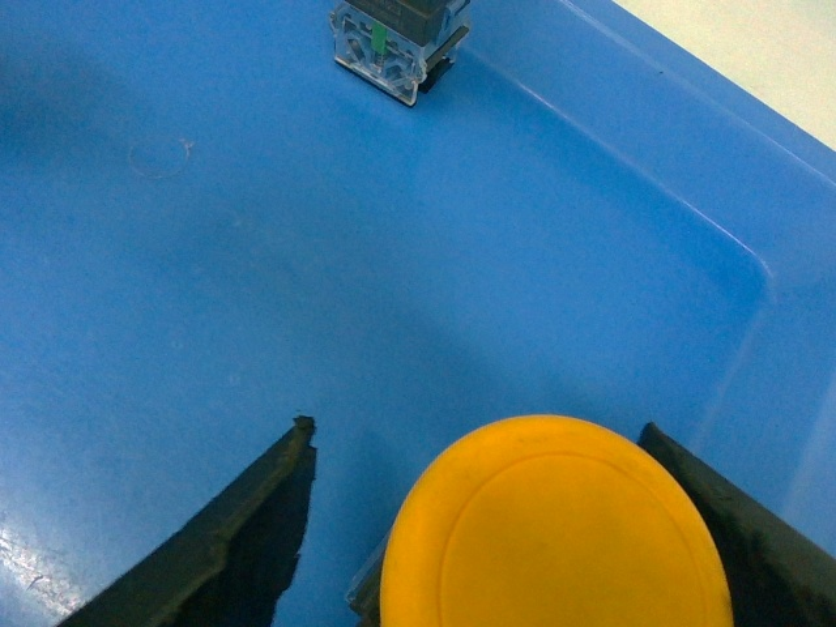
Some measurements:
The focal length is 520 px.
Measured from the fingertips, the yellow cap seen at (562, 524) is 3.4 centimetres away.
